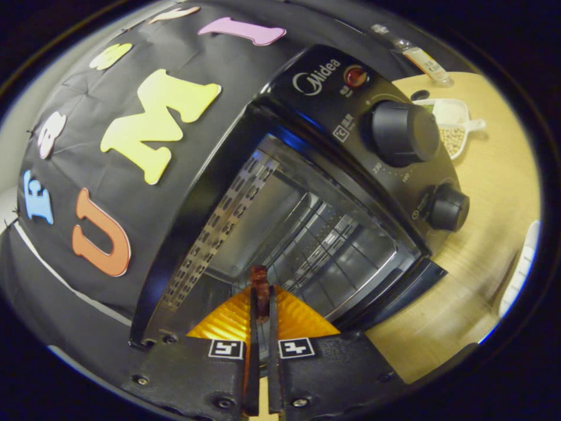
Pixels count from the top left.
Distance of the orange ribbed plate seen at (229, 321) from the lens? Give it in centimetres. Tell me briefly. In camera coordinates, the orange ribbed plate seen at (229, 321) has a depth of 8.1 cm.
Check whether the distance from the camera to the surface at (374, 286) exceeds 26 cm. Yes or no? no
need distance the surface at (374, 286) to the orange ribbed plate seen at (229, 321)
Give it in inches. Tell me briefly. From the surface at (374, 286) to the orange ribbed plate seen at (229, 321) it is 4.8 in.
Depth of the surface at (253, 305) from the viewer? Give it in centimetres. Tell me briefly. The camera is separated from the surface at (253, 305) by 10.2 cm.
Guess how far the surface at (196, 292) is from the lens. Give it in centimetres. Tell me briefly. The surface at (196, 292) lies at roughly 24.7 cm from the camera.
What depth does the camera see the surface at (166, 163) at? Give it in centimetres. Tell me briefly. The distance between the lens and the surface at (166, 163) is 41.6 cm.
